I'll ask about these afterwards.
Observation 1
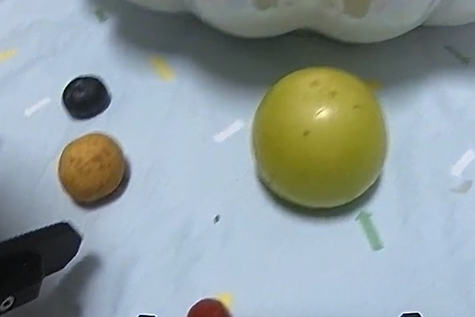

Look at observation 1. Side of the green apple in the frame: right.
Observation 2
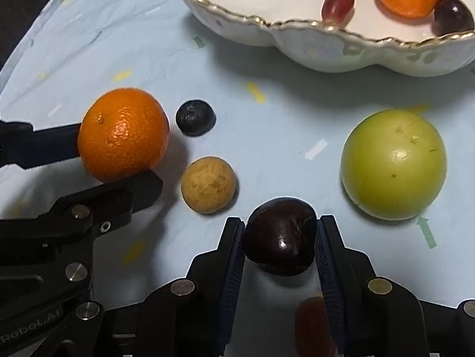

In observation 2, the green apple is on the right.
